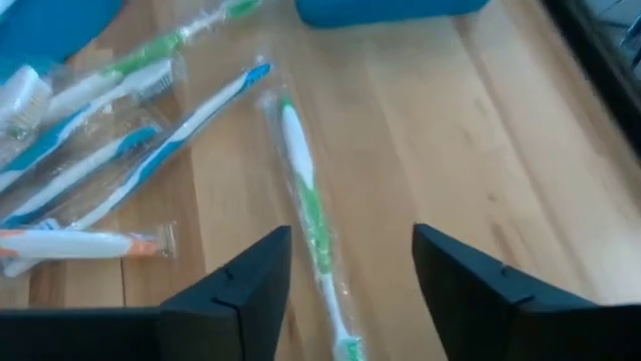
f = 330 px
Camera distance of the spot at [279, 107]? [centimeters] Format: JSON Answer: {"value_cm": 22.4}
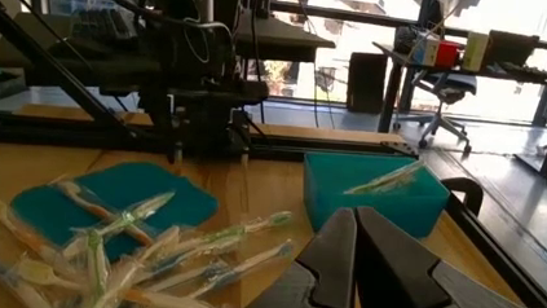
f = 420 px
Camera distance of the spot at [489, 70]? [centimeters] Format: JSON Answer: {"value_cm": 227.0}
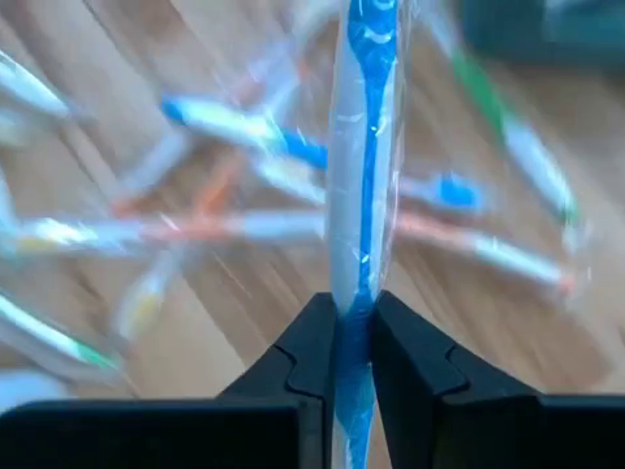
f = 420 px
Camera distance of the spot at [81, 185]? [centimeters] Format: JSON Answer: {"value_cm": 24.5}
